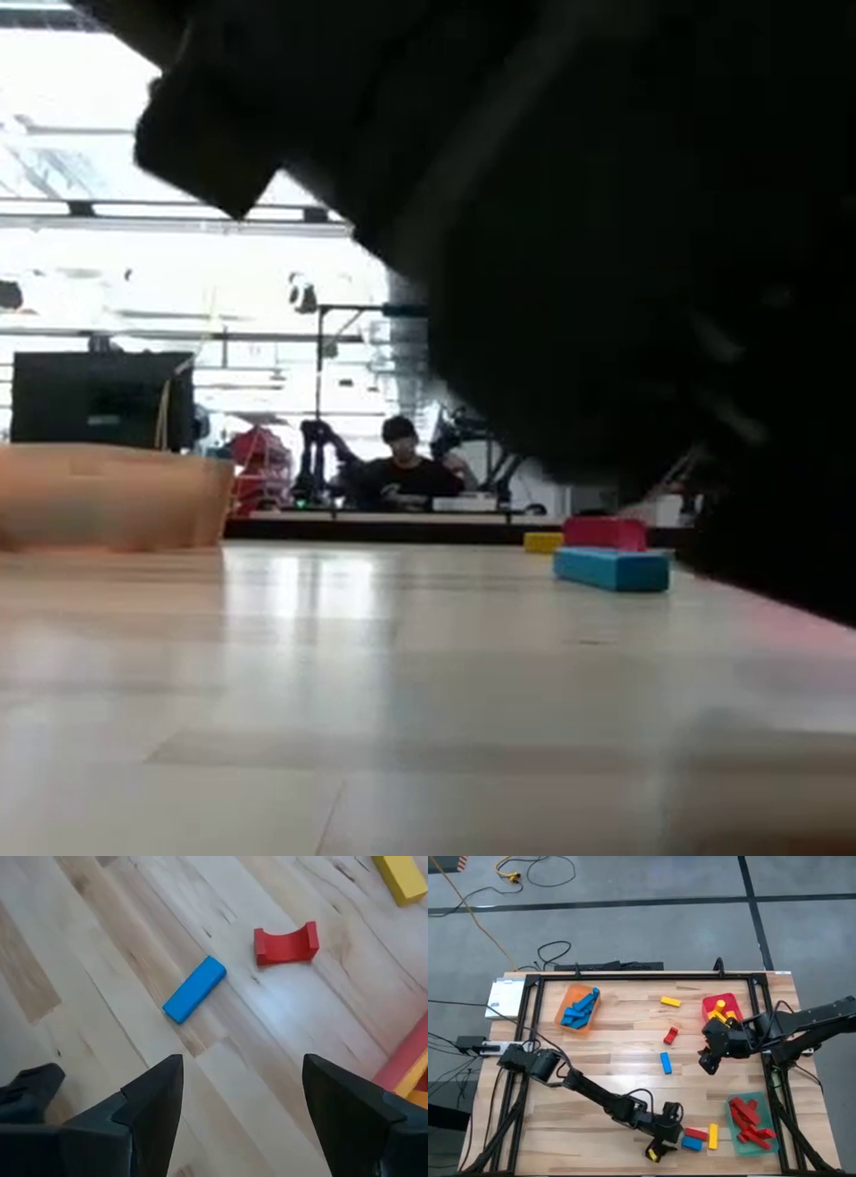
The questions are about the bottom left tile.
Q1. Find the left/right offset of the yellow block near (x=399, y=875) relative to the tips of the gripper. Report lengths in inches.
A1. Right 7 in.

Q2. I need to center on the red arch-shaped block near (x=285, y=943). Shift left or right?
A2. Right.

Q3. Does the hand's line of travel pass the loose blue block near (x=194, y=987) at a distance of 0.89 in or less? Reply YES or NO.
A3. NO.

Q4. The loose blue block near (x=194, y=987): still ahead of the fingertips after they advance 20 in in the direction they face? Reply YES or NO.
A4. NO.

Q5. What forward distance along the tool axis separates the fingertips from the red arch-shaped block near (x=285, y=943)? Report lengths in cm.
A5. 21 cm.

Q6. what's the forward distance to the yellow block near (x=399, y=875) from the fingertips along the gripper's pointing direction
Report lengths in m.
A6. 0.23 m.

